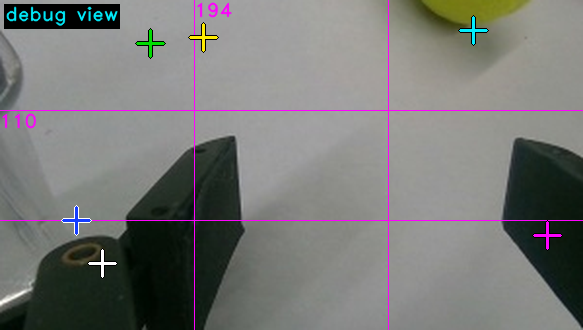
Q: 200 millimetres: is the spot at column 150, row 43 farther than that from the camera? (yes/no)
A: no
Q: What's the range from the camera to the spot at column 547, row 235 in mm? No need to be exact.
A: 82 millimetres
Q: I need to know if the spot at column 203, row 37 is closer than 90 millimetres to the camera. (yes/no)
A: no
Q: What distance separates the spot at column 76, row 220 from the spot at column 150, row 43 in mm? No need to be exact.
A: 69 millimetres
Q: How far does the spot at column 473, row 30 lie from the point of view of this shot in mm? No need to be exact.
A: 213 millimetres
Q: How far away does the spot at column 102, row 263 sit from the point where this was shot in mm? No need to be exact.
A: 65 millimetres
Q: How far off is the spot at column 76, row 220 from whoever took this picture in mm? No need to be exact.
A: 121 millimetres
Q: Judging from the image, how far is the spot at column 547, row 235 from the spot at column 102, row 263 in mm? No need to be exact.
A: 82 millimetres
